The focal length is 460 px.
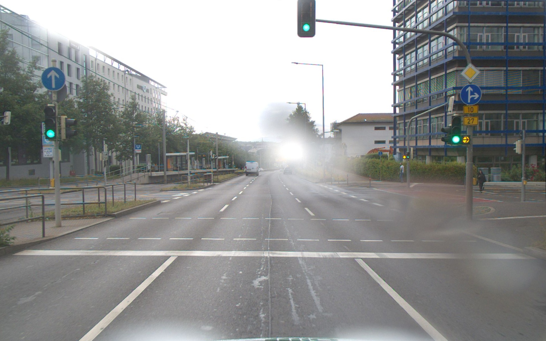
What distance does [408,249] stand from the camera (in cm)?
888

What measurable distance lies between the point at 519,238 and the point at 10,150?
177 ft

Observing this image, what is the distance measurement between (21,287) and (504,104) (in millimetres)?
45006

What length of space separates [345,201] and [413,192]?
10439mm

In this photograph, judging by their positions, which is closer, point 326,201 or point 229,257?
point 229,257

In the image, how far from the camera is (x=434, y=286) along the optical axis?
6.07 m

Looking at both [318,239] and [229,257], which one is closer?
[229,257]

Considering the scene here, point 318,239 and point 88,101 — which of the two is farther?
point 88,101

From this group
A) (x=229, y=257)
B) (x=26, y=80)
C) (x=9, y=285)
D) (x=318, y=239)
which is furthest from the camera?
(x=26, y=80)

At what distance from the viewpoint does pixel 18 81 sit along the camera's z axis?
5074 cm

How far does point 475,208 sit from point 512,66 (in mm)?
31848

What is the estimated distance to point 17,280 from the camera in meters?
6.24

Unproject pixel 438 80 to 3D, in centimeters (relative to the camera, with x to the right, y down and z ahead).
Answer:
(1608, -835, 4597)

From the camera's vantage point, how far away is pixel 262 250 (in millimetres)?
8582

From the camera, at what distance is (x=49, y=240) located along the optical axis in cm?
970

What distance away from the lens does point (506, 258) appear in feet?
26.4

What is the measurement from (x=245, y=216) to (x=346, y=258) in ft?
22.3

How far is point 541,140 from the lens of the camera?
43302mm

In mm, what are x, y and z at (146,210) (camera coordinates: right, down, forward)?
(-4758, 1474, 16646)

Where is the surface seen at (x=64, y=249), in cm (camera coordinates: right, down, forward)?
(-405, 149, 874)

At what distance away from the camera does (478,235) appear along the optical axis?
35.2 ft

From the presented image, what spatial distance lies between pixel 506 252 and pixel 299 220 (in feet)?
20.2

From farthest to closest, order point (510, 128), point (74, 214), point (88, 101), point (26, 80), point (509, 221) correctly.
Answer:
point (88, 101)
point (26, 80)
point (510, 128)
point (74, 214)
point (509, 221)
